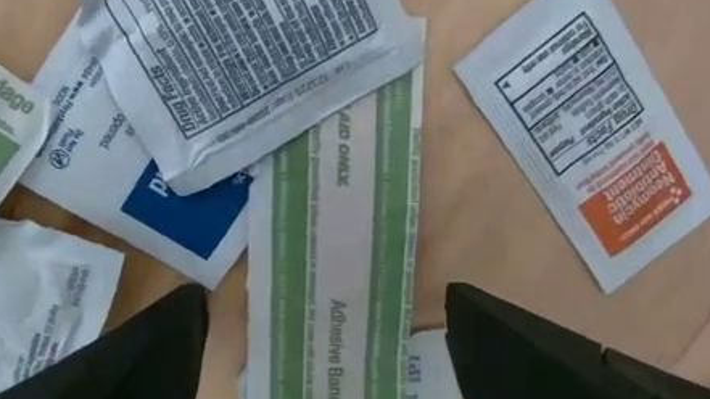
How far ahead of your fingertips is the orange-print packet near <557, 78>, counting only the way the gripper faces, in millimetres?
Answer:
10 mm
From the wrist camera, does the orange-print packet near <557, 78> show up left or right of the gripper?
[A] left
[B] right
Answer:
B
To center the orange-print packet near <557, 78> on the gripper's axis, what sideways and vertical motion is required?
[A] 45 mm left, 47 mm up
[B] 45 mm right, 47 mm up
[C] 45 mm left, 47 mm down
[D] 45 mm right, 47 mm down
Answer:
B
